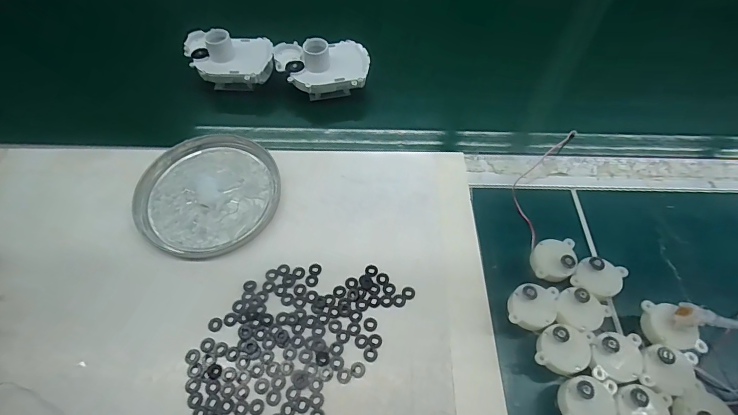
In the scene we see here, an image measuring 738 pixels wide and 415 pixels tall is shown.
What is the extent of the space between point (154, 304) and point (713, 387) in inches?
16.56

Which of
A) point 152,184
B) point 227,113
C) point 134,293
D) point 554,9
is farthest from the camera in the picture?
point 554,9

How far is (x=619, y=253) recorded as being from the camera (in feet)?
1.097

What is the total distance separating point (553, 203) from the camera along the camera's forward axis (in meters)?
0.361

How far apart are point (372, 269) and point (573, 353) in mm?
157

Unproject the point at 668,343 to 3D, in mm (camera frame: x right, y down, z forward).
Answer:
(209, 95, 270)

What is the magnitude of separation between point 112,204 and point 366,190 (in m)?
0.236

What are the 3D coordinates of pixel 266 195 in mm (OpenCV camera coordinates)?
(-98, -11, 361)

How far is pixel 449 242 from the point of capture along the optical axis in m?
0.339

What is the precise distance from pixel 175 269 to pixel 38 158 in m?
0.224

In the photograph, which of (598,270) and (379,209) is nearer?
(598,270)

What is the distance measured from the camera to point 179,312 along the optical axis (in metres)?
0.299

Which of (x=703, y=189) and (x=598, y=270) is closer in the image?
(x=598, y=270)

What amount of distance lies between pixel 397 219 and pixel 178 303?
195 mm

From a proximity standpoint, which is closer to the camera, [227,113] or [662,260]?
[662,260]

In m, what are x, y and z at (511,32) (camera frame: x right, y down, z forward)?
(0.342, -0.421, 0.922)

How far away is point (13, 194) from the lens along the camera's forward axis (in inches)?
14.20

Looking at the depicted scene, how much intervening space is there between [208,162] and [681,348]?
419 millimetres

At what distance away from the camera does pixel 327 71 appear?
1.368 feet

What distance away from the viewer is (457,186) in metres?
0.369

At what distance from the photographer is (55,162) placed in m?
0.386

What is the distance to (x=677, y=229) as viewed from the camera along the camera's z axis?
13.72 inches

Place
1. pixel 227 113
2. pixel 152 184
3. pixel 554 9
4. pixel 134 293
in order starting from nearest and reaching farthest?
pixel 134 293, pixel 152 184, pixel 227 113, pixel 554 9
